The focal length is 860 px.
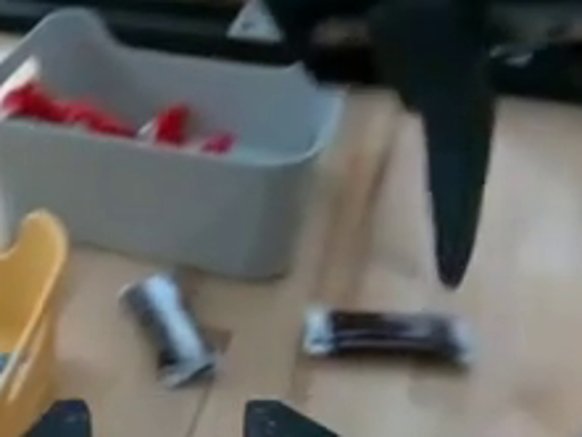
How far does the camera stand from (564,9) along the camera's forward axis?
262 millimetres

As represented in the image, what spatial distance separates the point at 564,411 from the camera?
0.418 metres

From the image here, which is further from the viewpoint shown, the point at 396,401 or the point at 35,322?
the point at 396,401

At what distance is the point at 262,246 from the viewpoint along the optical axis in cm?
45.0

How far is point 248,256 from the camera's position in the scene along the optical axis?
0.456m

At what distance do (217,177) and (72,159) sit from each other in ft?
0.257

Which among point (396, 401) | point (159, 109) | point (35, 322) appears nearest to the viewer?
point (35, 322)

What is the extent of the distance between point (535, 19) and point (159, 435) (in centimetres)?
22.8

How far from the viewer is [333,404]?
40.6 cm

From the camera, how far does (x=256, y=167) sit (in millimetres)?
416

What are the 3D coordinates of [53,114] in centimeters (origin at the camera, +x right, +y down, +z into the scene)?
(-13.9, -6.2, 49.3)

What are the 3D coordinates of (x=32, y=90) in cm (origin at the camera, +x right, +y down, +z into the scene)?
(-15.2, -7.7, 49.4)

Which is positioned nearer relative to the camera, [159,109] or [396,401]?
[396,401]

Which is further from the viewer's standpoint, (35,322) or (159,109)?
(159,109)

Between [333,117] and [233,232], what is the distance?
0.076 metres

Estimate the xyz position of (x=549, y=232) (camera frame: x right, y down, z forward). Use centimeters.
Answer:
(14.1, 1.0, 52.7)

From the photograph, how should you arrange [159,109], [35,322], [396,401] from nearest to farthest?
[35,322]
[396,401]
[159,109]

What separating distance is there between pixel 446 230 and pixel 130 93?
0.352 m

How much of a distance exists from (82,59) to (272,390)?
0.263 m

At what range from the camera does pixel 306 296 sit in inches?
18.29

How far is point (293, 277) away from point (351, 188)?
0.314 ft

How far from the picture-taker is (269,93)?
53.8cm

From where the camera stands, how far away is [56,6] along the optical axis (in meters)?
0.716
